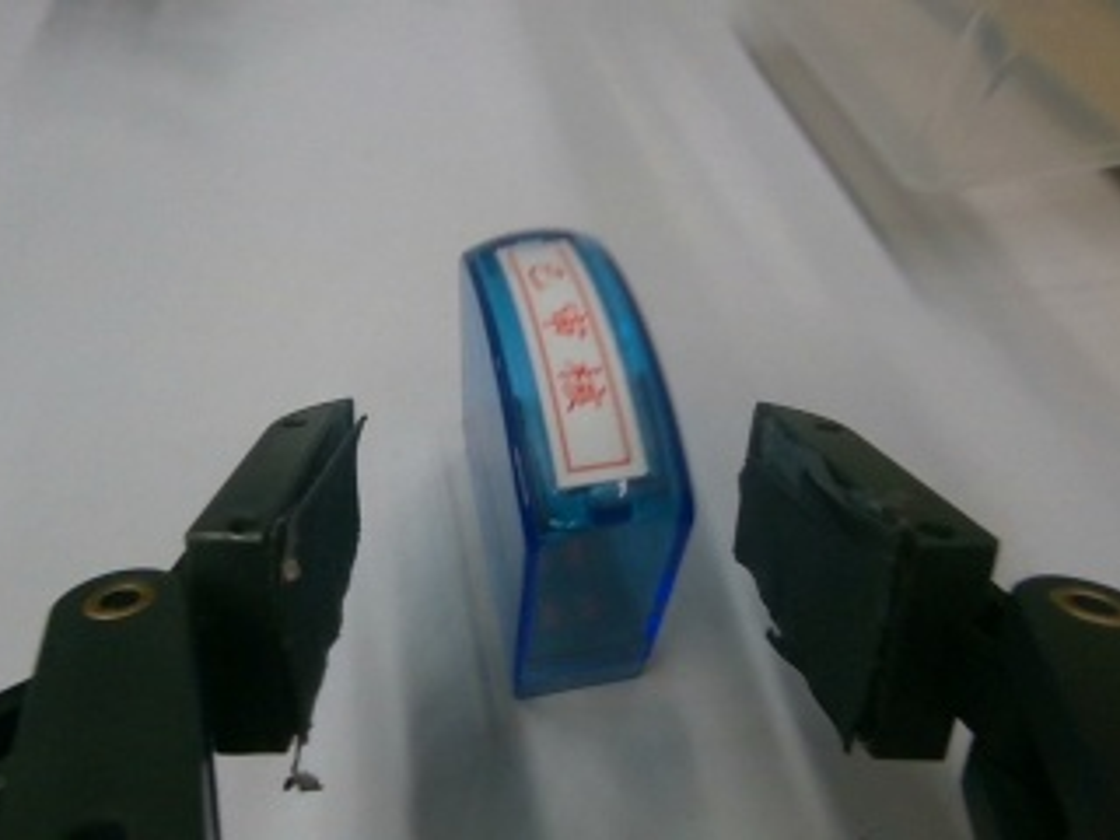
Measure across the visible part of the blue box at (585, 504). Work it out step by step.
Actual size ≈ 6.9 cm
Edge pixels: (530, 231), (620, 677)
Size in pixels = √((620 − 530)² + (677 − 231)²) = 455 px
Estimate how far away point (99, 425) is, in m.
0.159
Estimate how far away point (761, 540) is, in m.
0.094
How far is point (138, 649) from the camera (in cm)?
6.0
